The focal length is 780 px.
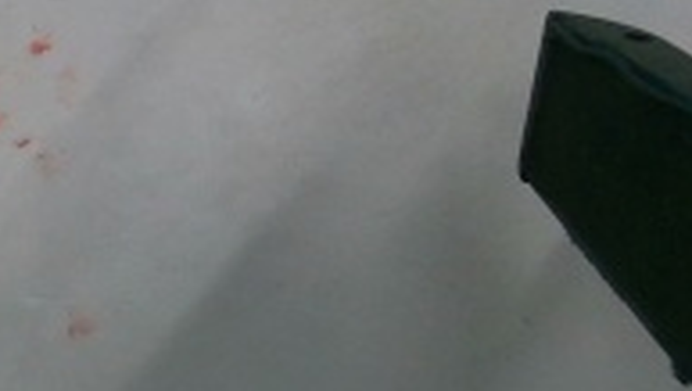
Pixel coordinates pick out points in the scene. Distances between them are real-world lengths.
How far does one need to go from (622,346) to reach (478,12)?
0.184ft

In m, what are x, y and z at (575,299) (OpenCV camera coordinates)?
(0.031, 0.014, 0.116)

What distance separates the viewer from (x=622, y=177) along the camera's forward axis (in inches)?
3.52

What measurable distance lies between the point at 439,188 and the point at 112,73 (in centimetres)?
6.4

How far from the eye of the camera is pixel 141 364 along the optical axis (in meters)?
0.12

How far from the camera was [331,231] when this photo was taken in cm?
12.5

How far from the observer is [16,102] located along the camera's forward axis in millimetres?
142

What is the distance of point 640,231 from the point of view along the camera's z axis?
88 millimetres

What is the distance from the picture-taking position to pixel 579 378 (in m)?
0.11

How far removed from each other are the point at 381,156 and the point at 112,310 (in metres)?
0.05

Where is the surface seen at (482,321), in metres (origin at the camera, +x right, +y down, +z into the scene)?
(0.018, 0.017, 0.117)

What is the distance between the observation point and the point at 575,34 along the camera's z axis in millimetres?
92

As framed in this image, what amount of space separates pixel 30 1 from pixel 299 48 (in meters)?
0.06

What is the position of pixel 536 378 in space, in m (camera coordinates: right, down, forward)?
(0.025, 0.024, 0.114)

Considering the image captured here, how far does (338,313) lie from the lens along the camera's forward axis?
0.12m

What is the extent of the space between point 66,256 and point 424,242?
0.196 ft

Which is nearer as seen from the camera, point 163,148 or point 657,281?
point 657,281

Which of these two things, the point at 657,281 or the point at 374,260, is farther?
the point at 374,260

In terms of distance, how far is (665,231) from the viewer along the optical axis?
0.278ft

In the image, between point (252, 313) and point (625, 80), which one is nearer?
point (625, 80)
